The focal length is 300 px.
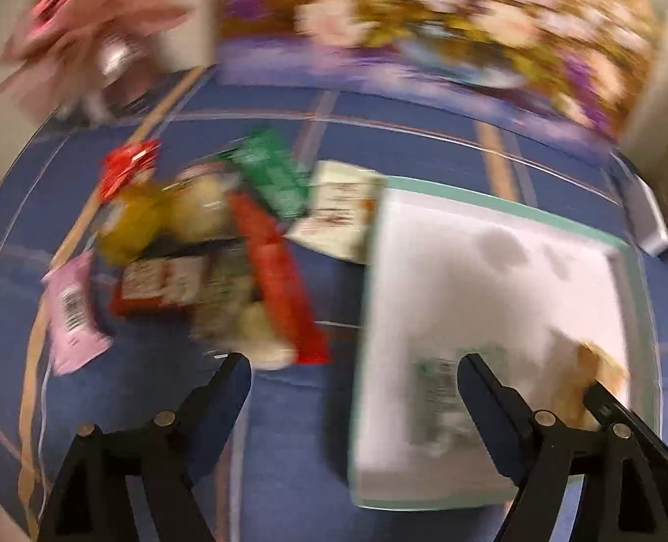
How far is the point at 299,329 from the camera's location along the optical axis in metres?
0.171

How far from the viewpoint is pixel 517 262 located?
0.749 feet

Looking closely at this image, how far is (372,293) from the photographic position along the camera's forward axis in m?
0.212

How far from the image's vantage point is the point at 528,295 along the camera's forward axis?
8.46 inches

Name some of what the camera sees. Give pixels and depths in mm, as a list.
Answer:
- tray [476,292]: 216 mm
- long red packet [279,273]: 183 mm
- white sachet [338,204]: 233 mm
- green packet [447,400]: 180 mm

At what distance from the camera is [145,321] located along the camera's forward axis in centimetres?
20.2

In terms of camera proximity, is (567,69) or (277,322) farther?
(567,69)

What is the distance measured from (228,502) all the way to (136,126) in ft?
1.437

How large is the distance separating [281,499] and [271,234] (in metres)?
0.176

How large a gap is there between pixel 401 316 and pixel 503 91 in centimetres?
31.2

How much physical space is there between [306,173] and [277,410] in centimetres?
20.2

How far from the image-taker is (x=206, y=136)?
29.8 centimetres

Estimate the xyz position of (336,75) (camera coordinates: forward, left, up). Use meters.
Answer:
(0.312, 0.001, 0.237)

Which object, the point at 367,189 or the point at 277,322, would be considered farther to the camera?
the point at 367,189

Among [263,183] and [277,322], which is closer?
[277,322]

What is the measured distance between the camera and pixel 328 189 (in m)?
0.243

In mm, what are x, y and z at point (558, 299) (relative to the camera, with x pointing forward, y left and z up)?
(214, -198, -25)

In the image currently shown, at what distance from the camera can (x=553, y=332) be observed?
200 mm
